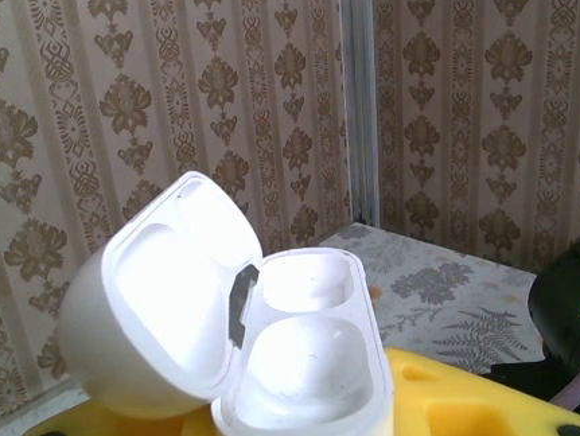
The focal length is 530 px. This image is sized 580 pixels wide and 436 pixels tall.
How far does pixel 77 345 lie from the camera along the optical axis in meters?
0.06

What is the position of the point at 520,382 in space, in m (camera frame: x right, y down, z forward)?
(0.113, 0.080, 0.259)

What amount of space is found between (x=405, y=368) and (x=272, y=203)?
0.77m

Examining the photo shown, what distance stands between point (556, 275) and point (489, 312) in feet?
1.48

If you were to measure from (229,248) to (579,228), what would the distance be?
2.544 feet

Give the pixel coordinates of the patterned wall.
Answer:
(67, 58)

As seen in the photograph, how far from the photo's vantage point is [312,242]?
926 mm

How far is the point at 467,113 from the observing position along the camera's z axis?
0.80 m

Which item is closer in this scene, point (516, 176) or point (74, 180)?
point (74, 180)

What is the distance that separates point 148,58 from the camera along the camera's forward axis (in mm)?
634

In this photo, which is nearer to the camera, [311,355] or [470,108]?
[311,355]

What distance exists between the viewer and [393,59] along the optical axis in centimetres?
85.4

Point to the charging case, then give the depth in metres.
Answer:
(303, 394), 0.065 metres

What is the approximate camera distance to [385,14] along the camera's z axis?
0.83 meters

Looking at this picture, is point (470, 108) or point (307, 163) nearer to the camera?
point (470, 108)

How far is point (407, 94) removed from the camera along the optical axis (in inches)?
33.92

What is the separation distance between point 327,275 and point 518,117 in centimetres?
73.9

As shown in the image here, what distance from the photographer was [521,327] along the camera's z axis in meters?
0.64

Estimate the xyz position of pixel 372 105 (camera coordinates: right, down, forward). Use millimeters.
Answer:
(145, -198, 911)
